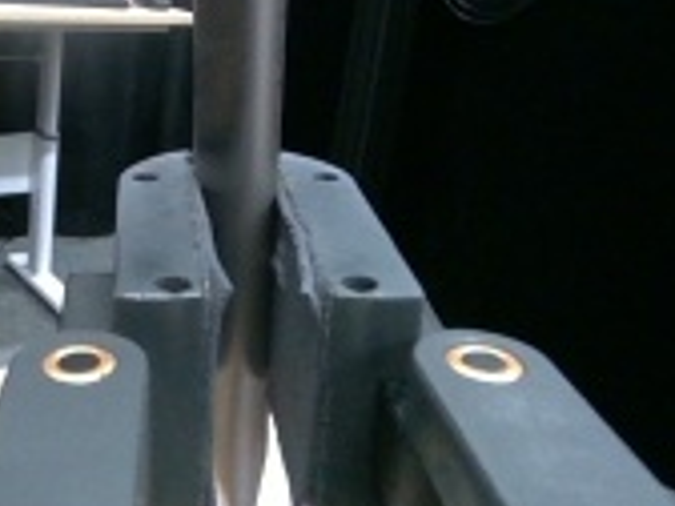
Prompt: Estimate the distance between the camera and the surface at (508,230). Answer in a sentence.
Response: It's 1496 millimeters away.

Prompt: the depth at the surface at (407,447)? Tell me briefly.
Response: Roughly 76 millimeters.

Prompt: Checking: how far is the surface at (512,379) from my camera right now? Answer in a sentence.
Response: That's 75 millimeters.

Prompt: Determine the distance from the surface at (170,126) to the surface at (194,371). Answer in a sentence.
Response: It's about 2366 millimeters.

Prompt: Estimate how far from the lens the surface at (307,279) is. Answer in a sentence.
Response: I'd estimate 84 millimeters.

